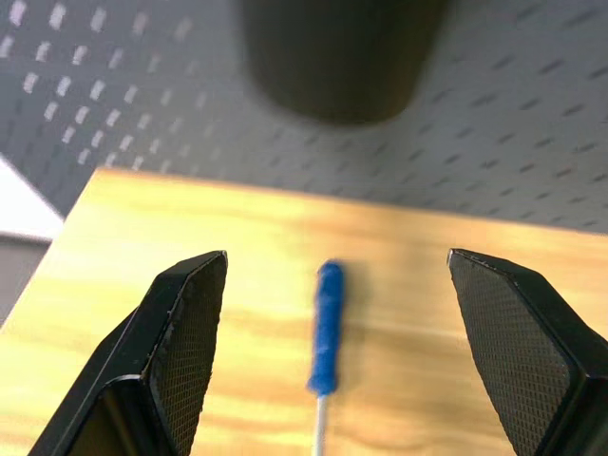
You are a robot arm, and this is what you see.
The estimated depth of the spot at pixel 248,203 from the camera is 31.2 cm.
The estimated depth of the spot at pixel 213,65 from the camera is 22.1 cm.
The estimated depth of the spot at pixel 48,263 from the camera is 28.4 cm.
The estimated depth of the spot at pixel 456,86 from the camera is 20.7 cm.
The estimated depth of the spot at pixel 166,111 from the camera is 26.4 cm.
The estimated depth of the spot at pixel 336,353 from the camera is 24.0 cm.
